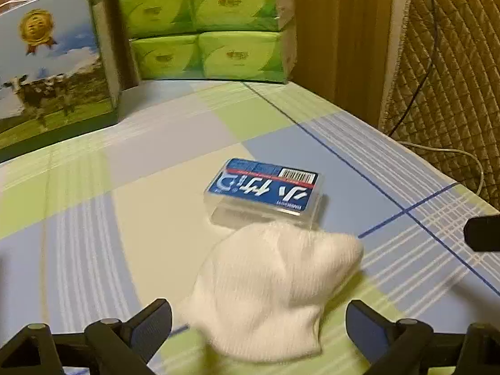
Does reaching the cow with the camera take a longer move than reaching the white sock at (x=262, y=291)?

yes

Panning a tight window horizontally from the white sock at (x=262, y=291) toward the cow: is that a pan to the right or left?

left

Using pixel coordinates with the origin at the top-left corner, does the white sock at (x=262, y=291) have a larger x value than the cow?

yes

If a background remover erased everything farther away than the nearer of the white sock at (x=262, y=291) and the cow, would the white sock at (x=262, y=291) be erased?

no

